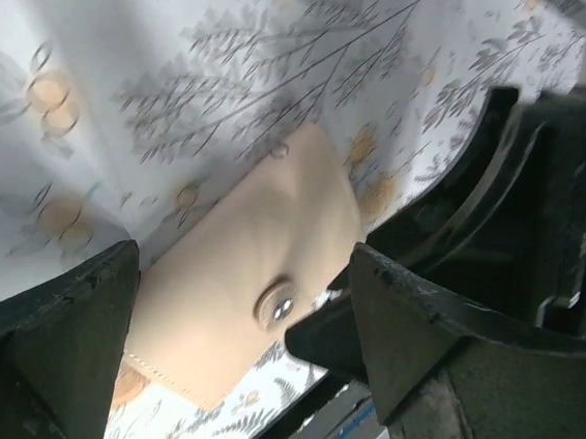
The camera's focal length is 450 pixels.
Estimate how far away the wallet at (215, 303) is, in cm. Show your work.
Real span ≈ 12.0 cm
Endpoints: (145, 375), (345, 173)
Span in the image = √((345 − 145)² + (375 − 173)²) = 284 px
Distance = focal length × real span / span in the image = 450 × 12.0 / 284 = 19.0 cm
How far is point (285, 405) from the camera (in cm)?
27.0
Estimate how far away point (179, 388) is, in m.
0.194
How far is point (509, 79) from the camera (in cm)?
26.0
